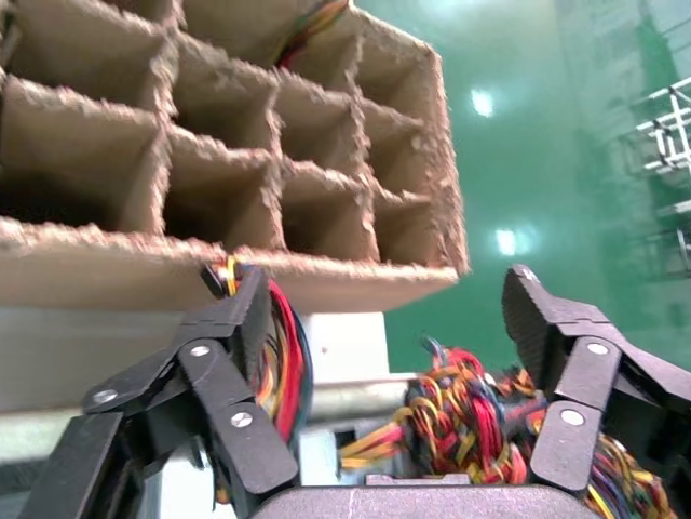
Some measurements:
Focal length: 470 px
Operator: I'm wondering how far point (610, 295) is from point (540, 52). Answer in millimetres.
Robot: 1422 mm
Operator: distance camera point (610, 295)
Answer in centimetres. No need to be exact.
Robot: 252 cm
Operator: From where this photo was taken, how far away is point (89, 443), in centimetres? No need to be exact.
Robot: 8 cm
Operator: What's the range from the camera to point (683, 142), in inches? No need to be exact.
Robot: 120 in
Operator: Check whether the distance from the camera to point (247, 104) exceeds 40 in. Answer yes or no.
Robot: No
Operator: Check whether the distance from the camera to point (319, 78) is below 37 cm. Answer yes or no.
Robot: No
